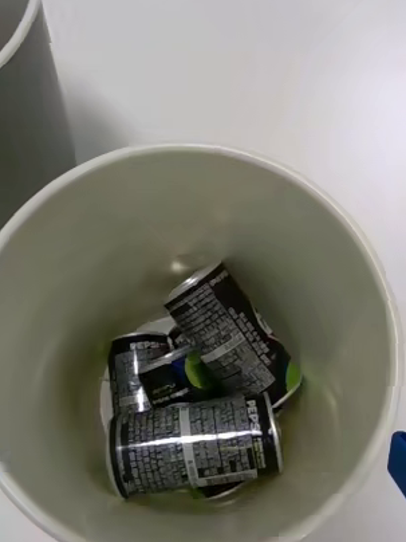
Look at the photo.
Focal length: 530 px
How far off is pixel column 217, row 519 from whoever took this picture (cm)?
28.8 centimetres
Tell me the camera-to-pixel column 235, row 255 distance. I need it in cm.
36.8 centimetres
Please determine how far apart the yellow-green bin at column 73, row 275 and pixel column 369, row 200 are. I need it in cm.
32.3 centimetres
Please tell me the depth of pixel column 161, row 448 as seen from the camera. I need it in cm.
32.5 centimetres
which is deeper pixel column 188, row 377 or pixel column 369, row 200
pixel column 369, row 200
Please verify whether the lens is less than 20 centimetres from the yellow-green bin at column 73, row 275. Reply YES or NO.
NO
